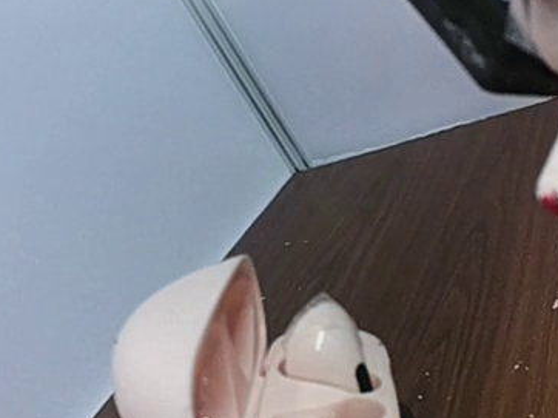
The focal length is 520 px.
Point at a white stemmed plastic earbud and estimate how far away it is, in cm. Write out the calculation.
Pixel: (326, 353)
Endpoints: (287, 342), (361, 342)
Size in pixels = 361 - 287 = 74 px
True size ≈ 1.1 cm
Depth = focal length · true size / size in pixels = 520 · 1.1 / 74 = 7.7 cm
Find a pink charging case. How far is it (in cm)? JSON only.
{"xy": [208, 403], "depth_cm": 6.1}
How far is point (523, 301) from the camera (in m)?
0.38
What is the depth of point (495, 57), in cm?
6.2
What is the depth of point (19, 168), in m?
0.60
